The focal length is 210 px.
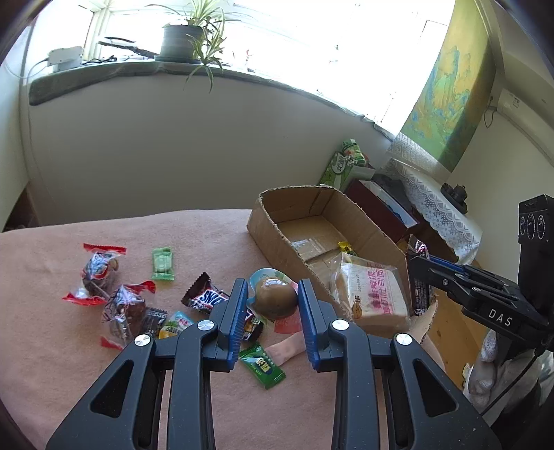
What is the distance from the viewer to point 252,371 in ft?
0.53

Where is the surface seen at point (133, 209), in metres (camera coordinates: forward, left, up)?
(0.612, 0.477, 0.071)

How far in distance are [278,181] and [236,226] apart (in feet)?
1.90

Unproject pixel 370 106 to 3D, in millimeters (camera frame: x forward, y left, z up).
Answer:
(1629, -932, 1185)

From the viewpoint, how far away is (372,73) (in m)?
1.34

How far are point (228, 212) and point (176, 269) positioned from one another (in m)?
0.13

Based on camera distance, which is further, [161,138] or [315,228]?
[161,138]

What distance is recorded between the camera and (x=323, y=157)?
2.777 feet

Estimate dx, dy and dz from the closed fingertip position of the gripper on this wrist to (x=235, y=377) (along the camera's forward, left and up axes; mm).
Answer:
(26, 34, -98)

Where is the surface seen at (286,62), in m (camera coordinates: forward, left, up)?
(1.106, -0.091, 1.125)

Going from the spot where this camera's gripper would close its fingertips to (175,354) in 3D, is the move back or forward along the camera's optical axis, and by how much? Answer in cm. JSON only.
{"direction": "back", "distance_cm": 7.0}

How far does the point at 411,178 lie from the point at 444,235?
36.2 centimetres

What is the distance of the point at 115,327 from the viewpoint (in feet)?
0.40

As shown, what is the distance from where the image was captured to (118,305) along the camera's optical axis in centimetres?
13.3

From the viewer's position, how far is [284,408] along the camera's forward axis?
14.3cm

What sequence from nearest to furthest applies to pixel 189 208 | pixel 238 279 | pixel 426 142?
pixel 238 279 → pixel 189 208 → pixel 426 142

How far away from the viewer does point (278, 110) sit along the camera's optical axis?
61.3 centimetres

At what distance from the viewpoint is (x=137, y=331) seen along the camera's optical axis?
141 millimetres

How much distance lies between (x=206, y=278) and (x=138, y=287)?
0.240ft

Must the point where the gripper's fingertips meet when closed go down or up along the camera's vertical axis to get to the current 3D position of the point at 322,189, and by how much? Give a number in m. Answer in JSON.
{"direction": "up", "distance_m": 0.102}

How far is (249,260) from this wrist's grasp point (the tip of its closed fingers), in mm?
136

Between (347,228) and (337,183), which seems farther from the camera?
(337,183)

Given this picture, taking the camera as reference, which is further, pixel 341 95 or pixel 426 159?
pixel 341 95

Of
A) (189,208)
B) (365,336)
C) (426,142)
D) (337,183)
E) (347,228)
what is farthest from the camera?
(426,142)

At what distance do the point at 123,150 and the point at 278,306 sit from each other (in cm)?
61.9

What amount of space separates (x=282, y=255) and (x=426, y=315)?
21.7cm

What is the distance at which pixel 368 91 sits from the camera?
1.49m
